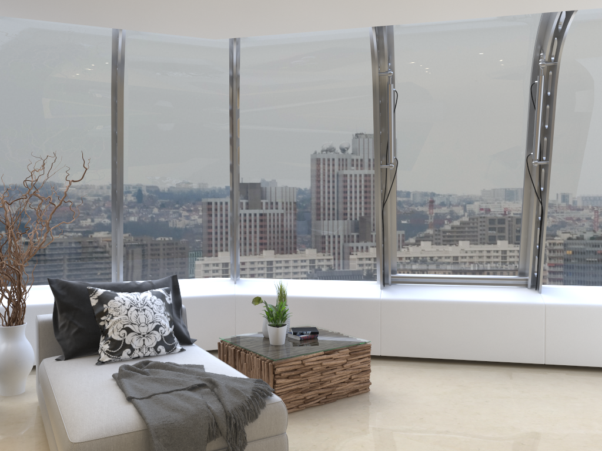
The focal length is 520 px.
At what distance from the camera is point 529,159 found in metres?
5.04

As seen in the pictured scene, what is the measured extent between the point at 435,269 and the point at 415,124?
156 centimetres

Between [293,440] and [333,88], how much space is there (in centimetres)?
336

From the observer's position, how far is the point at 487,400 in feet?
13.5

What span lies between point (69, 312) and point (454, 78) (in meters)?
3.94

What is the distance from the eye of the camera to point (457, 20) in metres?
4.57

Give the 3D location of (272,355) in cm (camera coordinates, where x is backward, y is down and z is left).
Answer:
(-388, 97, 21)

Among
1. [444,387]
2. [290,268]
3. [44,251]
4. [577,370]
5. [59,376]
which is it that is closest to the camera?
[59,376]

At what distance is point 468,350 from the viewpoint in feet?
16.7

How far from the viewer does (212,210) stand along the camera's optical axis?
5.79 meters

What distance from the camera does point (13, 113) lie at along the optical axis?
4859mm

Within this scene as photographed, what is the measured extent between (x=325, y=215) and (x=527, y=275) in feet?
7.04

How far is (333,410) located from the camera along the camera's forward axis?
3.92 meters

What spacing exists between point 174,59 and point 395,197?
2603 mm

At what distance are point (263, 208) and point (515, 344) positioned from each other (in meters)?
2.91

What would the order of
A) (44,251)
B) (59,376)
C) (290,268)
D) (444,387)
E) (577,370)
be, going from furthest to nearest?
(290,268) → (44,251) → (577,370) → (444,387) → (59,376)

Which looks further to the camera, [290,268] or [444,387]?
[290,268]

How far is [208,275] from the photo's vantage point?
6.01 meters

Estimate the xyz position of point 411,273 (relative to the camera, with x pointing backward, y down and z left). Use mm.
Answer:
(-5667, 521, -1198)

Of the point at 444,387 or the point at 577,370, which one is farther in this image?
the point at 577,370

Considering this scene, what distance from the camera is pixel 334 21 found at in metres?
3.85

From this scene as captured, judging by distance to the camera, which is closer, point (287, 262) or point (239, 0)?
point (239, 0)

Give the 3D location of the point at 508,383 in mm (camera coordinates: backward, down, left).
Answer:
(-4546, 1376, -1807)
